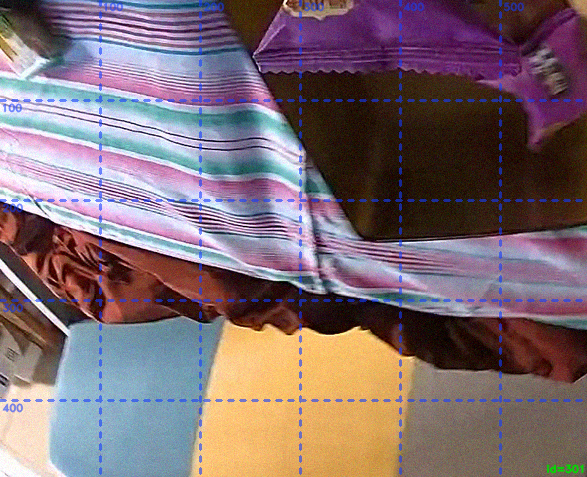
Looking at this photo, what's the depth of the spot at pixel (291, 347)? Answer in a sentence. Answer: It's 950 millimetres away.
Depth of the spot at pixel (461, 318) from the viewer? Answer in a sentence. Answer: It's about 499 millimetres away.
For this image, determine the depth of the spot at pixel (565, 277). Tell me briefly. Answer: 345 millimetres, roughly.
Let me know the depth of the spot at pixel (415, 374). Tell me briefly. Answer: 889 millimetres, roughly.
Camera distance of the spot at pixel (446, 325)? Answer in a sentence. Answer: I'd say 511 millimetres.
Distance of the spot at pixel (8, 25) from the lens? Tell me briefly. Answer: About 265 millimetres.
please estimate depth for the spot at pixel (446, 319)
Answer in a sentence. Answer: I'd say 507 millimetres.
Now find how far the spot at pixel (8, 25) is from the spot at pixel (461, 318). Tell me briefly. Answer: About 490 millimetres.
